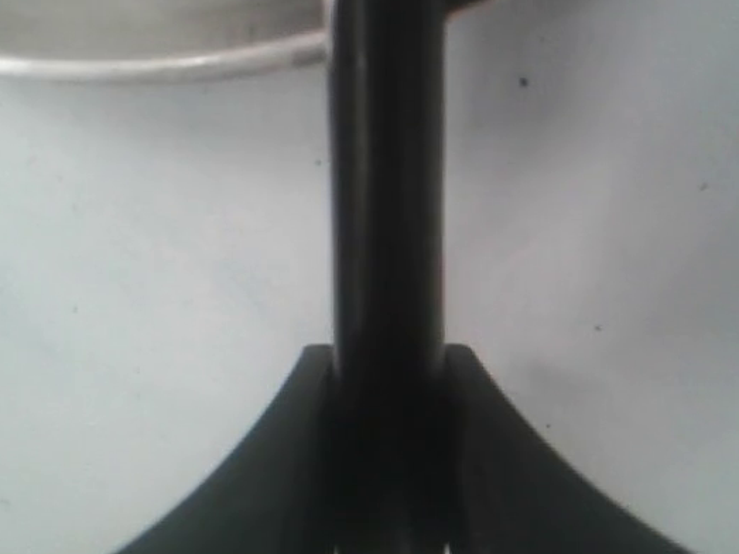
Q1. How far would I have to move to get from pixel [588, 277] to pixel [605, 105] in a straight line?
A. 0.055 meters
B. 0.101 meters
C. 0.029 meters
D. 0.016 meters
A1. C. 0.029 meters

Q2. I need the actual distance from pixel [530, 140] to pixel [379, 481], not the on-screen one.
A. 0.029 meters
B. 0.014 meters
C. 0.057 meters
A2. C. 0.057 meters

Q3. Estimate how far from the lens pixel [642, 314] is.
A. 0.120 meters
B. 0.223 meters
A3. A. 0.120 meters

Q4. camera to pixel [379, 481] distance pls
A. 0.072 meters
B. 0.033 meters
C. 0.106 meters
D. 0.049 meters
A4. C. 0.106 meters

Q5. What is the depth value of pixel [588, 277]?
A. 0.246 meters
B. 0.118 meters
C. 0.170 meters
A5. B. 0.118 meters

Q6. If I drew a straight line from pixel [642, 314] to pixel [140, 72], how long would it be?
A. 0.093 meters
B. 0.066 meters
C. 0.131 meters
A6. A. 0.093 meters

